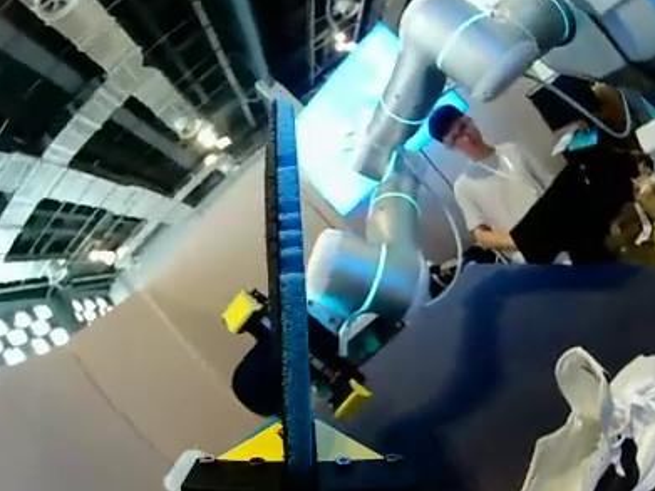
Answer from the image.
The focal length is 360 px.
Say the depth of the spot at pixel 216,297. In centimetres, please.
257 centimeters.
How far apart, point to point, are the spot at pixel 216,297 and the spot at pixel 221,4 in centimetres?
Straight line: 442 centimeters.
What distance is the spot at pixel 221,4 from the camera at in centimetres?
About 423 centimeters from the camera.
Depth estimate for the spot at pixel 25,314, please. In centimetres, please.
457 centimeters or so.
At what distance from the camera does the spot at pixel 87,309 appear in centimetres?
The spot at pixel 87,309 sits about 576 centimeters away.
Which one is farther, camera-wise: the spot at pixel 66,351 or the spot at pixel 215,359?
The spot at pixel 215,359 is the farther one.
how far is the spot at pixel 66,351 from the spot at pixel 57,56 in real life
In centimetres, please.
Around 348 centimeters.
